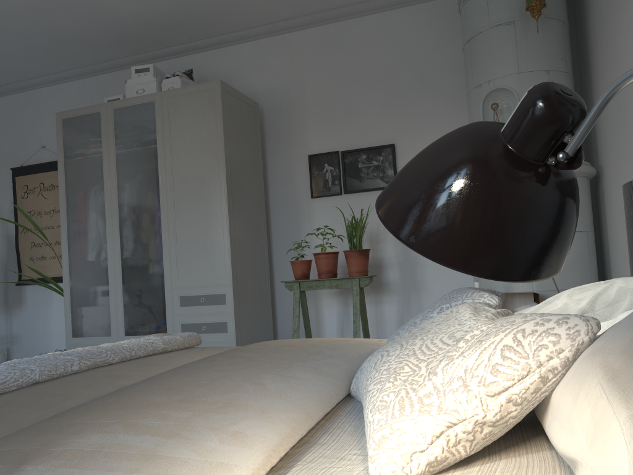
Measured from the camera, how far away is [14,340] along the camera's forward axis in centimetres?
527

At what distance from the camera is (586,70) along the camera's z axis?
3.42 metres

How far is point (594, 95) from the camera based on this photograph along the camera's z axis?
3235 mm

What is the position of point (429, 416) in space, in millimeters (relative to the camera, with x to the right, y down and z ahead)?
(153, 229, 743)

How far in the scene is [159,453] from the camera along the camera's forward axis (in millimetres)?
813

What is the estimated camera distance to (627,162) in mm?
2548

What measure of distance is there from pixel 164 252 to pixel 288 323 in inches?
44.2

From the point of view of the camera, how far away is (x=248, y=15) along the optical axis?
13.8 feet

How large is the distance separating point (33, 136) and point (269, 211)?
260 cm

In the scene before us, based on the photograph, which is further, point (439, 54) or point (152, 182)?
point (152, 182)

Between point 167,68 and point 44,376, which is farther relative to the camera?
point 167,68

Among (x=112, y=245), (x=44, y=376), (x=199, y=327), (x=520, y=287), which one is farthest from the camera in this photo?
(x=112, y=245)

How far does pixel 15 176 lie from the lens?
5254mm

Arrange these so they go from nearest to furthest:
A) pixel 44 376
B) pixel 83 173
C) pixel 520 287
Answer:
1. pixel 44 376
2. pixel 520 287
3. pixel 83 173

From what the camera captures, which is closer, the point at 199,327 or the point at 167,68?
the point at 199,327

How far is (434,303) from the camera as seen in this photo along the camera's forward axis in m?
1.45

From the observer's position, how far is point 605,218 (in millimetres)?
3205

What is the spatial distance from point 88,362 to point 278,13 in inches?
131

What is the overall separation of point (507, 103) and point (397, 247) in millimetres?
1292

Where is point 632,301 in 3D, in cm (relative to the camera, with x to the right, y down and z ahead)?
(59, 10, 103)

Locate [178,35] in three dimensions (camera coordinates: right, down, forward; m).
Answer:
(-1.13, -1.73, 4.47)

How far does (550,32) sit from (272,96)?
213cm

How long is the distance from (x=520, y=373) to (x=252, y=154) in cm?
360
